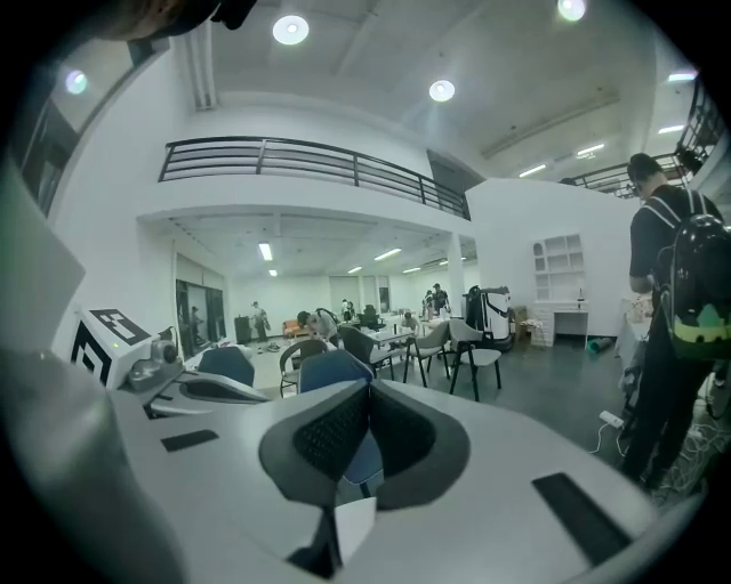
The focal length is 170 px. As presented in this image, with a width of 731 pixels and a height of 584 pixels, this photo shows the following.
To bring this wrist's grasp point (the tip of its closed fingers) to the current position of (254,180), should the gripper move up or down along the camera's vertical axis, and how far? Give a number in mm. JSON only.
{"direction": "up", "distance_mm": 1831}

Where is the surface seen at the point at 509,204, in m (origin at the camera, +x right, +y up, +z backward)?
(3.703, 2.401, -3.510)

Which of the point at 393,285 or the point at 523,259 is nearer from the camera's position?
the point at 523,259

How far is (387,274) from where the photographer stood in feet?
27.605

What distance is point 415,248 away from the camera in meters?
5.918

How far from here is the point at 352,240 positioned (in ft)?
15.244

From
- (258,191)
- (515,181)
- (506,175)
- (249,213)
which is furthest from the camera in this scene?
(506,175)

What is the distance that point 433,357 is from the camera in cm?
314.8

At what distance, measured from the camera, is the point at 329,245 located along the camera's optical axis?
4880mm

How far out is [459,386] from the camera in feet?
6.622

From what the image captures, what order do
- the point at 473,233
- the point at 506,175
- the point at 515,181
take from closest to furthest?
the point at 515,181
the point at 473,233
the point at 506,175

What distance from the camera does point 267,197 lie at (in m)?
2.216

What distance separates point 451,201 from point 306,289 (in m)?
6.804

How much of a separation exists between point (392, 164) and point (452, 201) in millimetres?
2559

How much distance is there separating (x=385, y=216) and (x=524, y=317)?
391.3 centimetres

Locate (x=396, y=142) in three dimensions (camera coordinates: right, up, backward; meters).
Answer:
(0.794, 4.387, -3.955)

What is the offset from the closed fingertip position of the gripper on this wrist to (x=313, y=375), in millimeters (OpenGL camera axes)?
(-309, -405, -810)

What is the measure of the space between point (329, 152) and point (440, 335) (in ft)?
12.898

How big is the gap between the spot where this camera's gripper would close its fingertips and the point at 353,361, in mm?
1066

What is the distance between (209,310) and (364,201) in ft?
21.372

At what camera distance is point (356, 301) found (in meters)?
8.189

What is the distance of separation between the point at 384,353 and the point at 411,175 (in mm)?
4353

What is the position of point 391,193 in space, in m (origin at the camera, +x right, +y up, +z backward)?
(0.504, 2.332, -3.589)

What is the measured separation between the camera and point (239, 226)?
10.192 ft

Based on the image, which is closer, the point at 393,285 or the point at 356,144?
the point at 356,144

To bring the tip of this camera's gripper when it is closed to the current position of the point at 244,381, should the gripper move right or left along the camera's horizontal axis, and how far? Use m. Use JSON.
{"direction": "left", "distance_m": 1.078}

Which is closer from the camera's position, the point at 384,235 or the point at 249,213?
the point at 249,213
